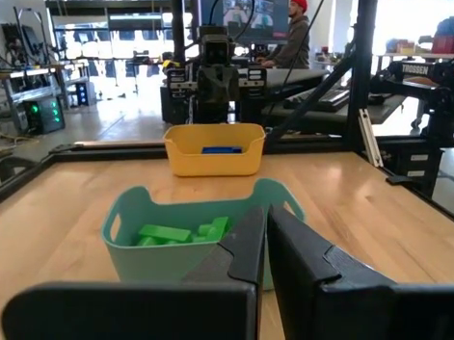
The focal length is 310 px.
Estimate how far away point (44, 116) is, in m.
4.004
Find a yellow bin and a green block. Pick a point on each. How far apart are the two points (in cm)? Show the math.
Yellow bin: pixel (189, 138), depth ~ 69.4 cm
Green block: pixel (163, 233), depth ~ 35.4 cm
Difference in the image plane ~ 14.4 cm
Depth difference = 69.4 - 35.4 = 34.0 cm
Total distance = sqrt(difference in the image plane**2 + depth difference**2) = sqrt(14.4**2 + 34.0**2) = 36.9 cm
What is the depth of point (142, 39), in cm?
438.6
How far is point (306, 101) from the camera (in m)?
0.739
